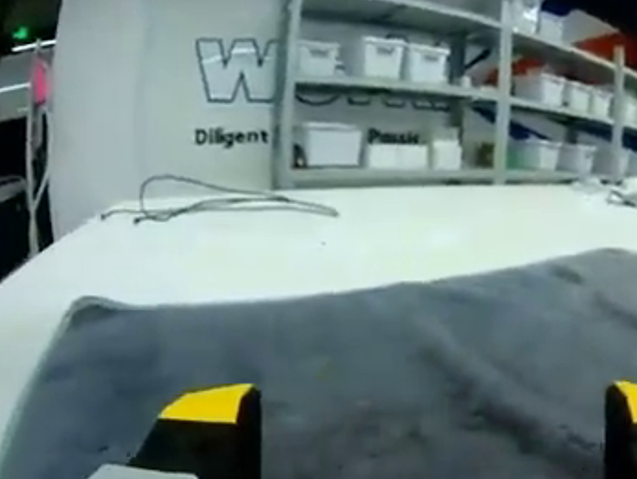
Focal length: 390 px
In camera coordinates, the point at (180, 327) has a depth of 0.326 m.
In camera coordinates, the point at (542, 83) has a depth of 2.574 m.
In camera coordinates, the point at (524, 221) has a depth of 0.717 m.
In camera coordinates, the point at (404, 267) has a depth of 0.478 m.
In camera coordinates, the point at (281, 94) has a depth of 2.662 m.
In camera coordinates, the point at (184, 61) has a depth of 2.505 m.
